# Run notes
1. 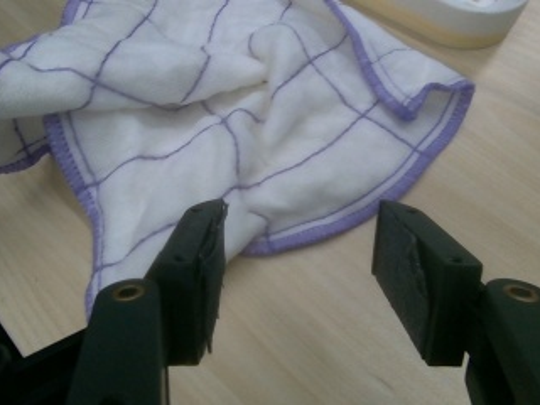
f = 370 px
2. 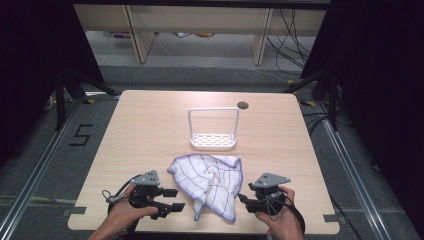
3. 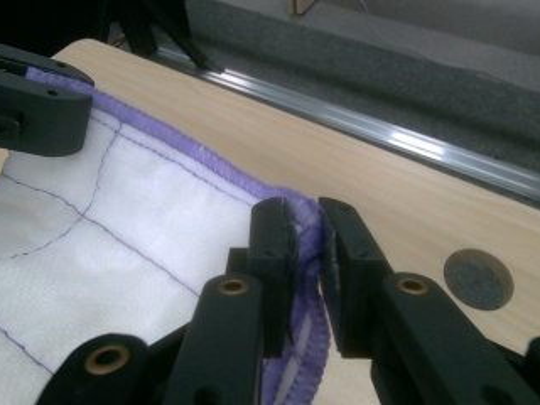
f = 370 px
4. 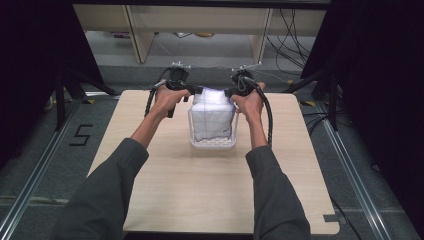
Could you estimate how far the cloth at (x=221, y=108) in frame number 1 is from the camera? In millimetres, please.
191 mm
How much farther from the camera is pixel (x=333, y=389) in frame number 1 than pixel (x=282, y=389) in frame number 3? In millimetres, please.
59 mm
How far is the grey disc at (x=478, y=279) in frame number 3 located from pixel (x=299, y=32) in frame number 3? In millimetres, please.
1418 mm
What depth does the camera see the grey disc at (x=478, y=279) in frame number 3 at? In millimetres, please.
285 mm
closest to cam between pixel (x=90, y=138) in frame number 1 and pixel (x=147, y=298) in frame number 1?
pixel (x=147, y=298) in frame number 1
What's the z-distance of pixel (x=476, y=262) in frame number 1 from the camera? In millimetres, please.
71 mm
